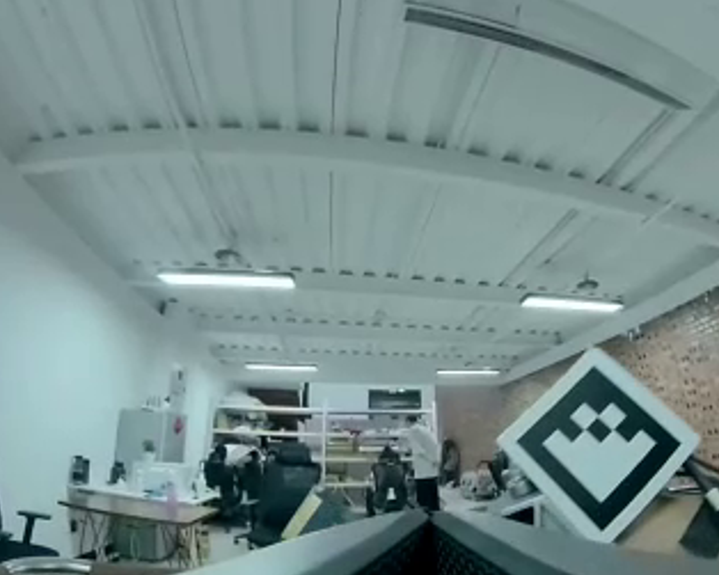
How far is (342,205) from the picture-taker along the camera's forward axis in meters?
2.665

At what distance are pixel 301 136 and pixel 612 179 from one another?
6.958ft

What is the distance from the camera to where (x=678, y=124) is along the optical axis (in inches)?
58.85

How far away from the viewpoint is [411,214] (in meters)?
2.707

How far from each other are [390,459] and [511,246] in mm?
3383

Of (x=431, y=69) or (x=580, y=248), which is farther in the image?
(x=580, y=248)

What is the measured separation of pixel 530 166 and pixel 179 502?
3646 millimetres

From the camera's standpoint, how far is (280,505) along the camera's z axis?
2.846m

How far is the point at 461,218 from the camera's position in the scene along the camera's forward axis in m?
2.683

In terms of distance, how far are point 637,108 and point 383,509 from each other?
5157mm

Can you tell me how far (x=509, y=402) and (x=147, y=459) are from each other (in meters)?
4.599

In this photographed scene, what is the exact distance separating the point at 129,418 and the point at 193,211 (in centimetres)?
222.7

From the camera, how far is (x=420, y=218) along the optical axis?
8.982 ft

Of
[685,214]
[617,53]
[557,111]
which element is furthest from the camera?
[685,214]

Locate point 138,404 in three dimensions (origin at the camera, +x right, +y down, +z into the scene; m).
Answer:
(-2.544, 1.217, 3.597)

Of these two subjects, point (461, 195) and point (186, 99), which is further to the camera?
point (461, 195)

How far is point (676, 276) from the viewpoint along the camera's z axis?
9.743 ft

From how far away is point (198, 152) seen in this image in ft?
6.411

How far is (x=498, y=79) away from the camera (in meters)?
1.607

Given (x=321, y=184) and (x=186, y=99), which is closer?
(x=186, y=99)

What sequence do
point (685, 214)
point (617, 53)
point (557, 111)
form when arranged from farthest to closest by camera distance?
point (685, 214), point (557, 111), point (617, 53)

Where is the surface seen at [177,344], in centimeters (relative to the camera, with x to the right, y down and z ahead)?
(-250.3, 71.5, 460.1)

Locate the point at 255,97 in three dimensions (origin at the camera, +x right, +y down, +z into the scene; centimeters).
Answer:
(-59.6, -104.6, 185.9)
